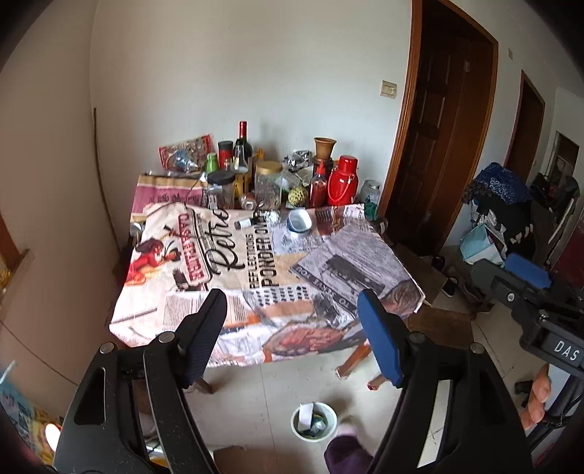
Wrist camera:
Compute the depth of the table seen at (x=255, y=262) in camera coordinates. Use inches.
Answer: 22.6 inches.
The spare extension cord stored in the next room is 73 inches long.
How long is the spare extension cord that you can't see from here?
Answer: 73 inches
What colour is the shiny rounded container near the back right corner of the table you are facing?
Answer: Red
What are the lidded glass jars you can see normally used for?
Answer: Storing food or dry goods
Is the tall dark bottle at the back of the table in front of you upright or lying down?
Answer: Upright
